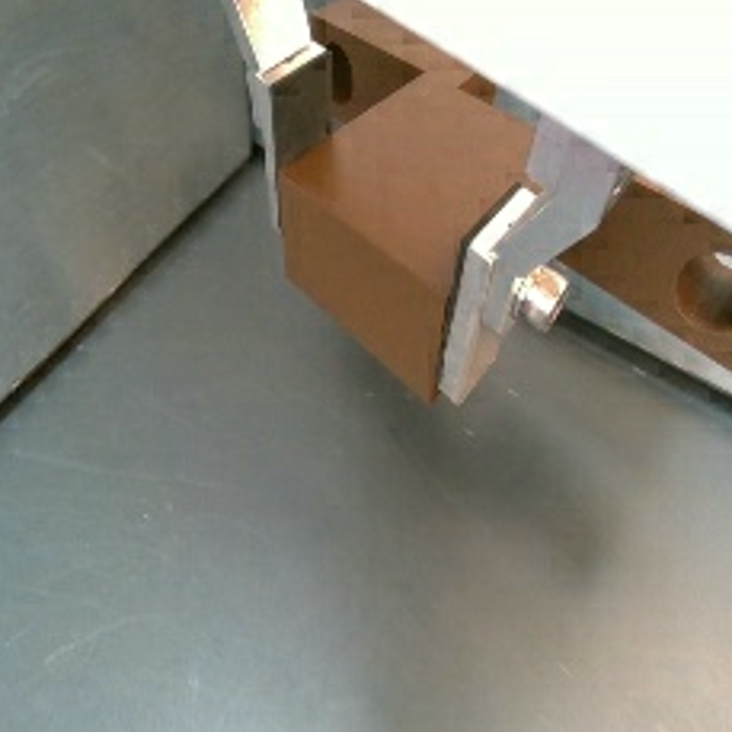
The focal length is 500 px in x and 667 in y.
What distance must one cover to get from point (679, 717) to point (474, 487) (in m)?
0.082

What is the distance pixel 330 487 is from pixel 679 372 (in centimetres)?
15.8

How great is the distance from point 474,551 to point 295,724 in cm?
7.6

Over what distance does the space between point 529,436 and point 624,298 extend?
0.184 feet

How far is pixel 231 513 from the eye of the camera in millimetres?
190

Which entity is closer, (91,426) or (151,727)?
(151,727)

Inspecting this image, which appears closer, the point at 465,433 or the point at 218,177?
the point at 465,433

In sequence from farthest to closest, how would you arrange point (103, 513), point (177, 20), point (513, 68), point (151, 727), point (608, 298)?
point (177, 20) > point (608, 298) > point (103, 513) > point (151, 727) > point (513, 68)

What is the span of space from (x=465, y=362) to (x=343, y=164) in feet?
0.205

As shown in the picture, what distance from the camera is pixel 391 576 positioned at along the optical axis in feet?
0.586

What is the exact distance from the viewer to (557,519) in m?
0.190

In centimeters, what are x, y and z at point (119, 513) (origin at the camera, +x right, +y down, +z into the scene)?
(-9.6, 4.3, 18.9)

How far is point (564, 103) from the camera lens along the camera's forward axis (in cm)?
7.0

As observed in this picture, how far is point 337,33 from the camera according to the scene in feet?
0.711

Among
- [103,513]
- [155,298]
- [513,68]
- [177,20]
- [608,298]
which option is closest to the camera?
[513,68]

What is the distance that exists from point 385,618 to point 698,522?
0.397ft

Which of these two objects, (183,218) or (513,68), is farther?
(183,218)

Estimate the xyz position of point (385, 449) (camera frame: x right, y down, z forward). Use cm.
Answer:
(0.8, 2.5, 20.5)

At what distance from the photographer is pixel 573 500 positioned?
0.638 feet

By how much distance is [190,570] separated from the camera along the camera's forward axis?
17.8 centimetres

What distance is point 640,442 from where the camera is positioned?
8.16 inches

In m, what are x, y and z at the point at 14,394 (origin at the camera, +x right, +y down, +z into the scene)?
(-0.158, 0.010, 0.216)

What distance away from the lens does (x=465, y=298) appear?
12.0 cm
